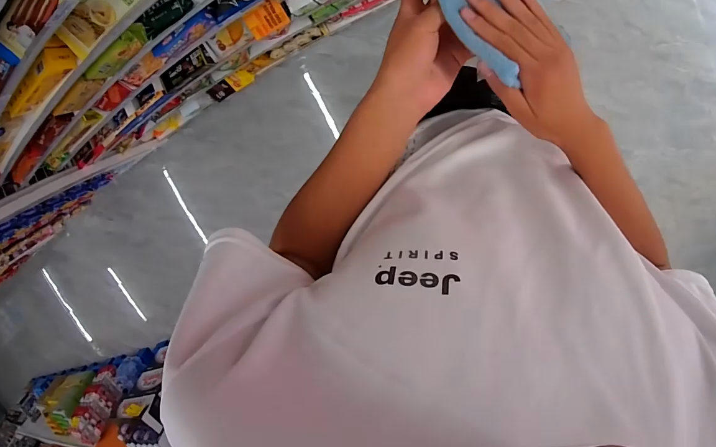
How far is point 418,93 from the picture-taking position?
13.02 inches

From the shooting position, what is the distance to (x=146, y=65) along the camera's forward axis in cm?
74.8

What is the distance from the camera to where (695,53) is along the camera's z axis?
1.071 m

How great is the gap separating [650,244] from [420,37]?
34.9cm

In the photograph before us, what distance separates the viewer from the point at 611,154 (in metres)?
0.327

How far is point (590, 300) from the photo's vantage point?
206 mm

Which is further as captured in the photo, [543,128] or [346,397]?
[543,128]

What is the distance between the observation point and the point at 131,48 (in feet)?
1.820

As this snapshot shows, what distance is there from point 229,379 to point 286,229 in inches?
8.97

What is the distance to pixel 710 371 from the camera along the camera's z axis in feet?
0.536

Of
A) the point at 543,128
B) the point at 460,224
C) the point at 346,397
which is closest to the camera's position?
the point at 346,397

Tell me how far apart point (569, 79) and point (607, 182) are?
12.3 cm

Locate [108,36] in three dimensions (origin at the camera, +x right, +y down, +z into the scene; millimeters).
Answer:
(-405, -266, 450)

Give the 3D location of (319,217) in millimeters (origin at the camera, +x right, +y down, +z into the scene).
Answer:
(-38, -6, 374)

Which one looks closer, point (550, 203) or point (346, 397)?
point (346, 397)

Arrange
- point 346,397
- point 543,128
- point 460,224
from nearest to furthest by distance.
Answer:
point 346,397 → point 460,224 → point 543,128

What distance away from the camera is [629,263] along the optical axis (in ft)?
0.749

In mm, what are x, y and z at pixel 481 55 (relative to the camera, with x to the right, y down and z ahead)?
(102, -140, 285)

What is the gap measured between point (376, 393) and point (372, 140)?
0.239 meters

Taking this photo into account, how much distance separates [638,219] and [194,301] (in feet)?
1.440

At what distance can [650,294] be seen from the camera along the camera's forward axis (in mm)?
208

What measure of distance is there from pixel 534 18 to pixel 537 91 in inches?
2.80
